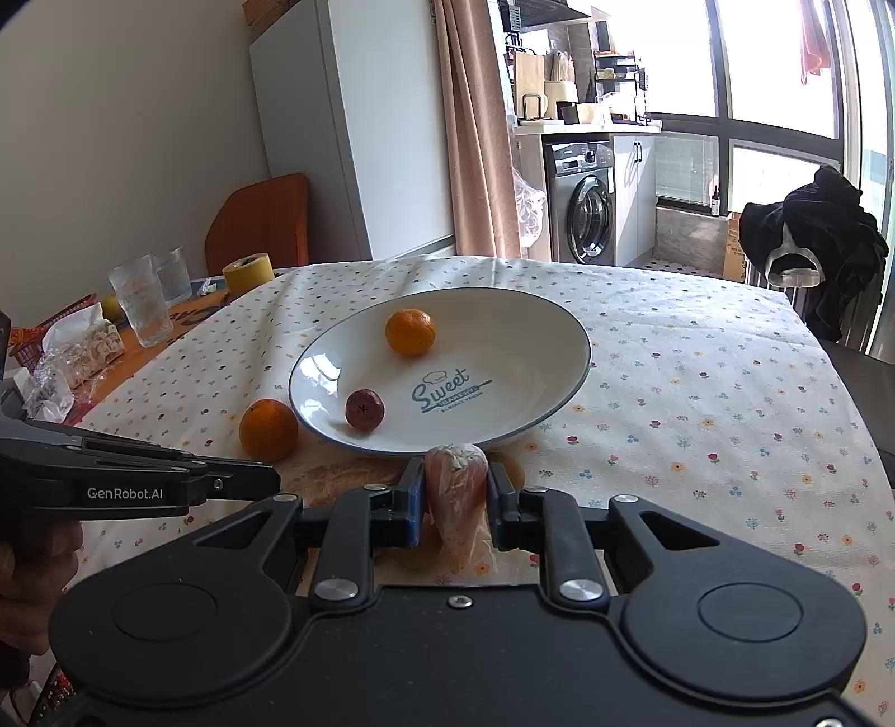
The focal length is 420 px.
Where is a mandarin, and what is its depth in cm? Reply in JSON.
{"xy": [411, 333], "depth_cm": 33.0}
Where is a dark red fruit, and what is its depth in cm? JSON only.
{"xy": [364, 410], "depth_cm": 26.7}
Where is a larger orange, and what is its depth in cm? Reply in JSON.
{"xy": [268, 429], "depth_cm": 25.0}
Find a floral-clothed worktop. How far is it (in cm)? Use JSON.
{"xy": [699, 392], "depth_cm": 26.7}
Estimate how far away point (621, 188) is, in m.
1.993
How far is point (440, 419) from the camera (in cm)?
27.6
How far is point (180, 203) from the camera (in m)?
1.087
